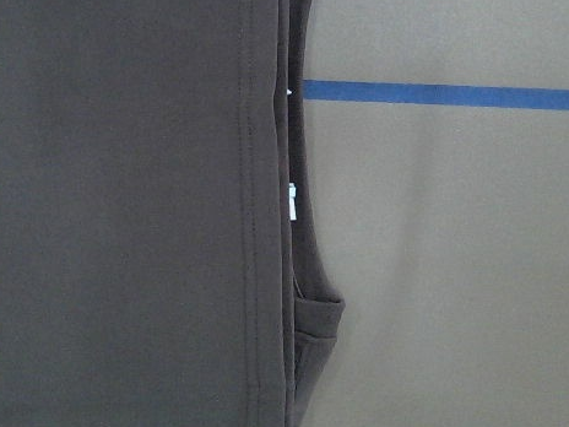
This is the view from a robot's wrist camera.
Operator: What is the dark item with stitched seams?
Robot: A folded garment
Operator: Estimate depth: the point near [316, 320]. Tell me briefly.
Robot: Maybe 290 millimetres.
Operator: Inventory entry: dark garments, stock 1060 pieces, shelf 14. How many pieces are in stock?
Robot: 1060 pieces
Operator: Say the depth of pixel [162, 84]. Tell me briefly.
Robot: I'd say 287 millimetres.
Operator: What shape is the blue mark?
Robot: A long, straight, narrow strip
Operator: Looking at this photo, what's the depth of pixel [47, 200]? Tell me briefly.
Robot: It's roughly 296 millimetres from the lens.
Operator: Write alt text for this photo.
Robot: A dark folded garment lies on a plain beige surface marked with a strip of blue tape.
